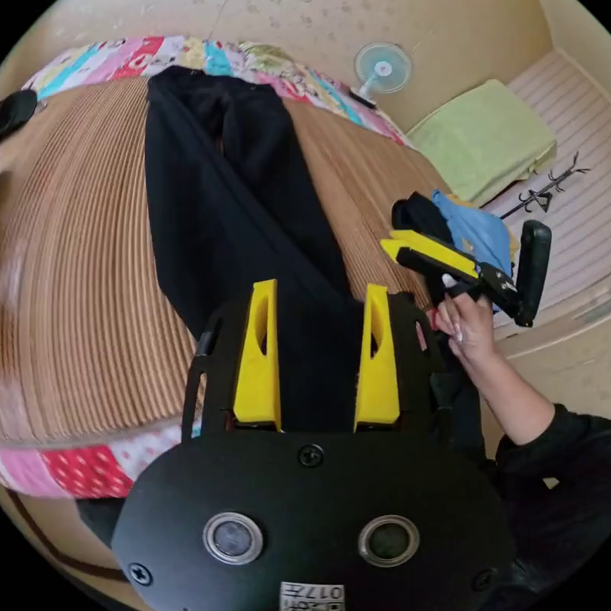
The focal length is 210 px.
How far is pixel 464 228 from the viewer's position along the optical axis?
18.63 inches

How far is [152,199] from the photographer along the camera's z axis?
22.5 centimetres

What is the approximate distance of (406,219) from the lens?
1.554 feet

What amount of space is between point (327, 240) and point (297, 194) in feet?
0.355

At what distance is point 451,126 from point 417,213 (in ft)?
7.205

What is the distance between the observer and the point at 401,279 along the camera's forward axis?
0.416 metres

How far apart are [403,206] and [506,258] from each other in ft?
1.278

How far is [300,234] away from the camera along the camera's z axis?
333mm

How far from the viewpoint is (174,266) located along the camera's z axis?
0.732ft

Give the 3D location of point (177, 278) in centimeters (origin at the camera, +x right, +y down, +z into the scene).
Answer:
(-14.8, -2.9, 22.4)

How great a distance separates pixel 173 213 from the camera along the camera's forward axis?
0.763ft

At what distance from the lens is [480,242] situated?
468mm

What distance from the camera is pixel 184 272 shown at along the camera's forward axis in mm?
228

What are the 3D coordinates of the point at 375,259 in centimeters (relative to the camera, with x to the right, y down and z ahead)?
(14.1, -9.3, 41.1)

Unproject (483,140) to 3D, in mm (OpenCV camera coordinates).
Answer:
(1699, -1567, 1220)
